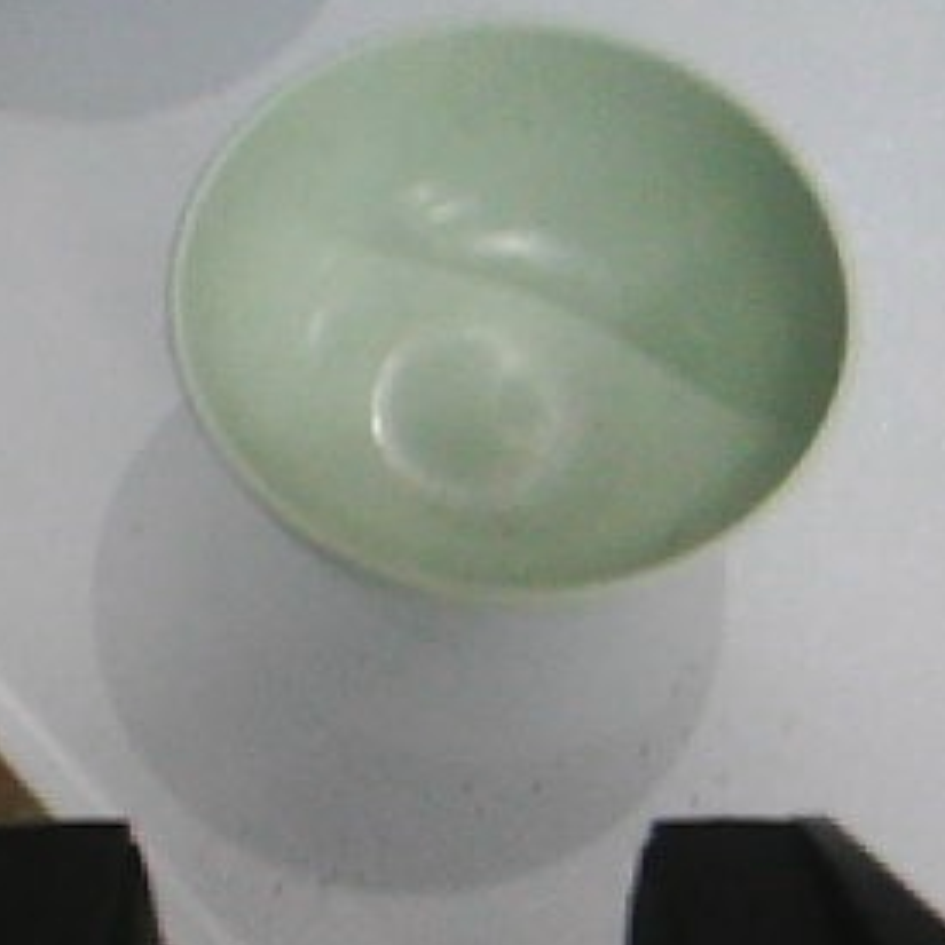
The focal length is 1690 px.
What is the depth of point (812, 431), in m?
0.311
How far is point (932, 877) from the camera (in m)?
0.343
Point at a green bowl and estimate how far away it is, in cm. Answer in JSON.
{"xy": [513, 283], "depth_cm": 37.7}
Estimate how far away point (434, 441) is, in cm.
36.8
